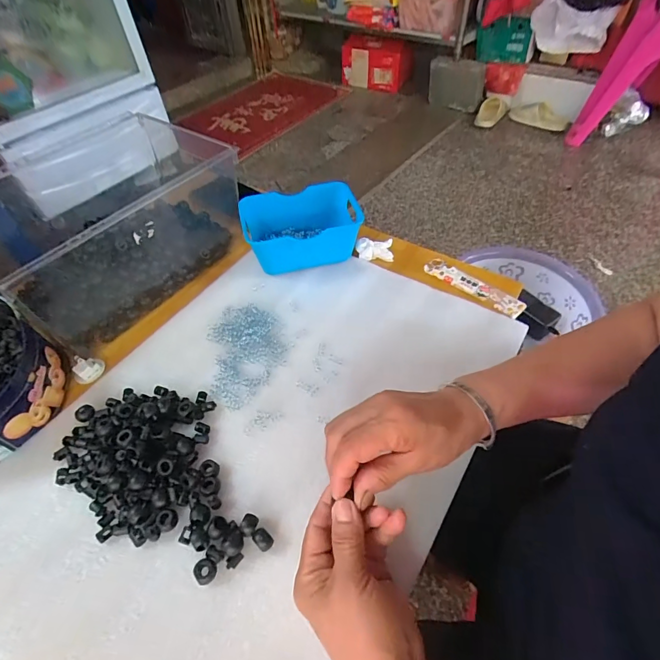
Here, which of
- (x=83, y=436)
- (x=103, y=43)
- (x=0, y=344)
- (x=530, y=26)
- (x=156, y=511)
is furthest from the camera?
(x=530, y=26)

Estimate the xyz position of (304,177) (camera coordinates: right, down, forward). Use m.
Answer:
(-0.098, -0.594, 1.537)

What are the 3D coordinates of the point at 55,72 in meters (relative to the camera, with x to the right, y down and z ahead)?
(-0.866, -0.811, 1.247)

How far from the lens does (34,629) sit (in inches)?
11.42

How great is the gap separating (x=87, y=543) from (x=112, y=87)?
1.52 m

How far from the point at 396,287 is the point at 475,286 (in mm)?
100

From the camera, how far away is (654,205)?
1.40m

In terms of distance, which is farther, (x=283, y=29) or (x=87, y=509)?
(x=283, y=29)

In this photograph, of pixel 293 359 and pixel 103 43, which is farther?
pixel 103 43

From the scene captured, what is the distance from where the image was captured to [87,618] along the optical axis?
296 millimetres

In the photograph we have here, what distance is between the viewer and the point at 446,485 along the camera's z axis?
346mm

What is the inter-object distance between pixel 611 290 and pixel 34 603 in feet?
4.60

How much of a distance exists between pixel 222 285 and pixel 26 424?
25.6cm

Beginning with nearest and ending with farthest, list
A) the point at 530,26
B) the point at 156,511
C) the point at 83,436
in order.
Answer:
the point at 156,511 < the point at 83,436 < the point at 530,26

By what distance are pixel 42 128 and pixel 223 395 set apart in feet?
4.33

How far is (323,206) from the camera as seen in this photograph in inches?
21.49

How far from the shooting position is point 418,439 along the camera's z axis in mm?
279

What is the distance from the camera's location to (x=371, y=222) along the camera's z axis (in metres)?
1.40

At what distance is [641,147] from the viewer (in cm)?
161.7

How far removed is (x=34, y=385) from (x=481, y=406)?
0.42 meters

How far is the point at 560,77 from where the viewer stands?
1.68m

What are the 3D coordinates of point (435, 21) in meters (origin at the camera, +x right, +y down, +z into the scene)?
(0.407, -1.193, 1.528)
